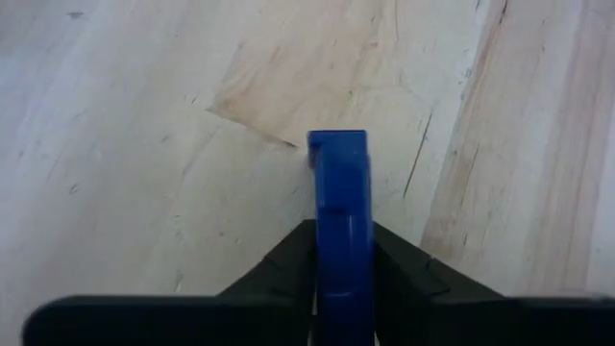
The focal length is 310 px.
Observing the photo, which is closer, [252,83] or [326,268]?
[326,268]

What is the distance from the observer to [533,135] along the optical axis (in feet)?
0.441

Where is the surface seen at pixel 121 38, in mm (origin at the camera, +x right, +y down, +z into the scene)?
(-67, -48, 109)

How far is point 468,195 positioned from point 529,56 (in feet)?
0.241

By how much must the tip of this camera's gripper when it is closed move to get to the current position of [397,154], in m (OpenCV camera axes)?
(0.024, -0.028, 0.012)

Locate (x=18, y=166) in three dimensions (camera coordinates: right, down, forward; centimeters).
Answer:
(-9.3, -0.3, 9.8)

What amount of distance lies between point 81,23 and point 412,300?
0.442 ft

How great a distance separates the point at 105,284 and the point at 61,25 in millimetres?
89

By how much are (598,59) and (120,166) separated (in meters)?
0.212

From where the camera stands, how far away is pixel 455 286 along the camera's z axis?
6.1 cm

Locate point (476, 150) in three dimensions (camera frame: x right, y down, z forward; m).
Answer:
(0.069, -0.011, 0.128)

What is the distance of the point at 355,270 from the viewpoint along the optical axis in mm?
76

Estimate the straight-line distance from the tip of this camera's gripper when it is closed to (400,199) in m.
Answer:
0.028

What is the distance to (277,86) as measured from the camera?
0.382 ft

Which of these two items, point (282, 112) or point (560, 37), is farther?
point (560, 37)

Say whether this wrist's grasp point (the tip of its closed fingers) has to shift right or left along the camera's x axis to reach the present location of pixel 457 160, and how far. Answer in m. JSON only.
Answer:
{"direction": "right", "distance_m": 0.050}

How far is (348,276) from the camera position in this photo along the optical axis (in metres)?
0.076

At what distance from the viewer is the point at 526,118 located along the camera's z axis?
13.5cm

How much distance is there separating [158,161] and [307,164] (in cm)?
5.2

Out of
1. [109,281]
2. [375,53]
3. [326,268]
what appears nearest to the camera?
[326,268]

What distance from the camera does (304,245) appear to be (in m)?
0.082

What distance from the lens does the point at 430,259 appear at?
0.241ft

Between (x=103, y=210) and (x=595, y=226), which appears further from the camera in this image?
(x=595, y=226)

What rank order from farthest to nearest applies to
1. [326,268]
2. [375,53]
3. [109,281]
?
[375,53]
[109,281]
[326,268]

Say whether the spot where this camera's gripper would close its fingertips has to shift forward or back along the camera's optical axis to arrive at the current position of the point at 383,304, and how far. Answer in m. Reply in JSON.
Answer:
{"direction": "back", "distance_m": 0.029}

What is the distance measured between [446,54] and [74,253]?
0.157 meters

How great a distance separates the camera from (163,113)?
0.108 meters
